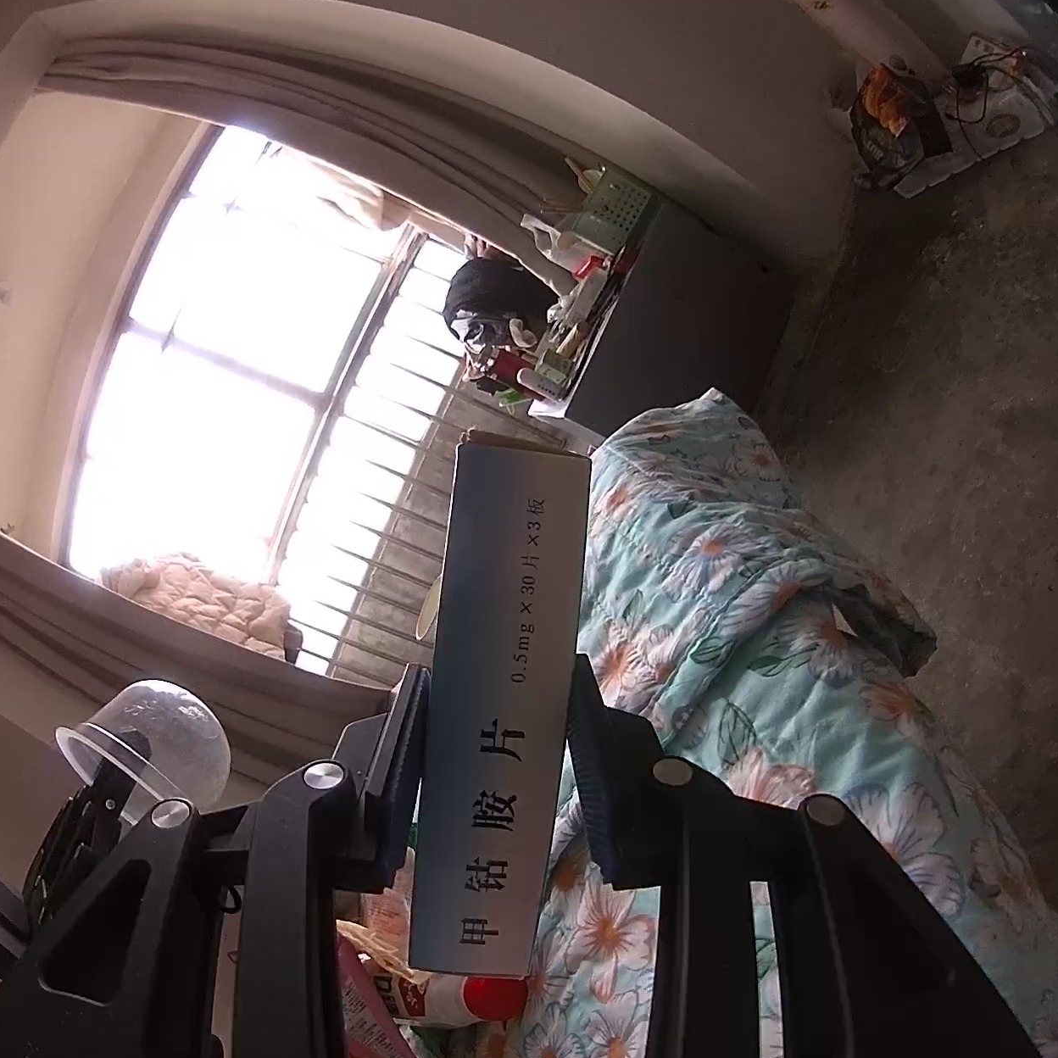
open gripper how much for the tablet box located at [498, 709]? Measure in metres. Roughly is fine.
About 0.03 m.

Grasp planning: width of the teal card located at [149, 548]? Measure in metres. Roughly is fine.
I don't see any teal card in this image.

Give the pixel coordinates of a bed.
[821, 693]

